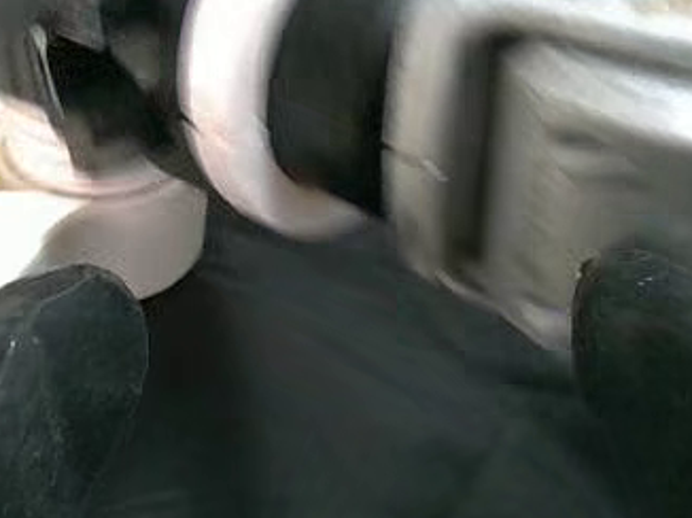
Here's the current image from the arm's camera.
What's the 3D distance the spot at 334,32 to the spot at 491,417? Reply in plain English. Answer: The distance separating the spot at 334,32 and the spot at 491,417 is roughly 12.9 cm.
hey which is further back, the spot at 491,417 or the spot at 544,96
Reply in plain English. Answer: Of the two, the spot at 491,417 and the spot at 544,96, the farther is the spot at 491,417.
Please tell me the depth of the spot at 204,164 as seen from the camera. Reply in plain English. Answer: The z-distance from the camera to the spot at 204,164 is 13.8 cm.
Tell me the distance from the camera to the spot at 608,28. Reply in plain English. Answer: The depth of the spot at 608,28 is 9.8 cm.
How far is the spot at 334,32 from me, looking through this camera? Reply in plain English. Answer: In camera coordinates, the spot at 334,32 has a depth of 11.9 cm.
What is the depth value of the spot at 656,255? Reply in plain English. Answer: The camera sees the spot at 656,255 at a depth of 10.0 cm.
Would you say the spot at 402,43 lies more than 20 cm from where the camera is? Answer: no
